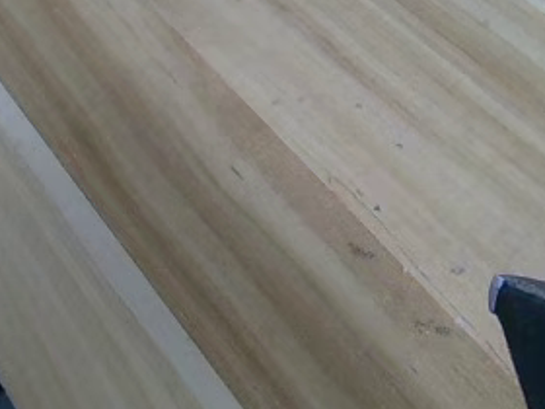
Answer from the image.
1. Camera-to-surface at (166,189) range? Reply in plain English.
Looks like 20.7 cm.
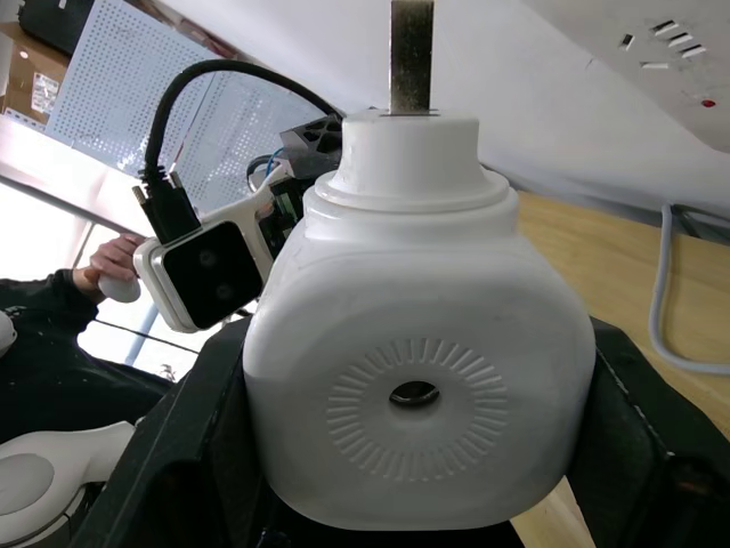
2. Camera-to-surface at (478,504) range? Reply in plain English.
Looks like 7.9 cm.
